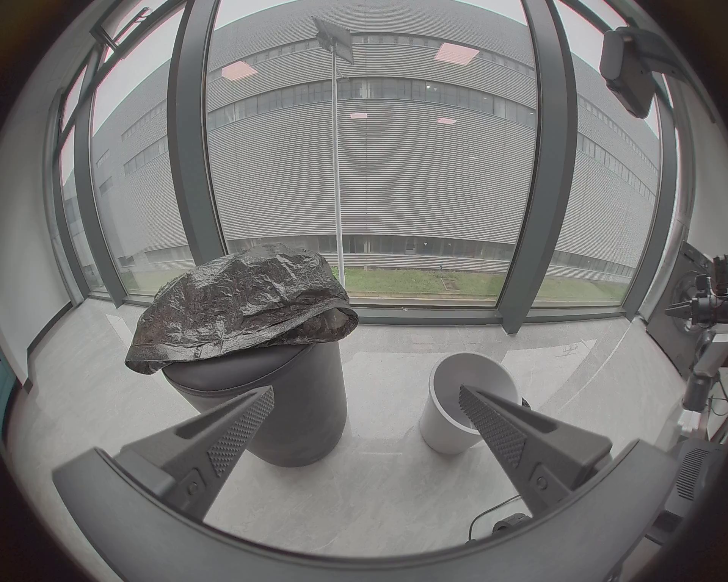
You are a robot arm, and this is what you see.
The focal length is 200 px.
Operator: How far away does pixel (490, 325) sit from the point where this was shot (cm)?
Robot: 90.4 cm
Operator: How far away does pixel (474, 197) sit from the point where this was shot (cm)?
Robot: 66.1 cm
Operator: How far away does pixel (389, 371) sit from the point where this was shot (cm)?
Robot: 70.5 cm
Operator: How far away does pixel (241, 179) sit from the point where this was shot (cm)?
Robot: 63.9 cm
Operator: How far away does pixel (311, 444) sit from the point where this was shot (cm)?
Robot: 34.1 cm
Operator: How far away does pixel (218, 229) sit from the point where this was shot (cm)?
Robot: 74.2 cm
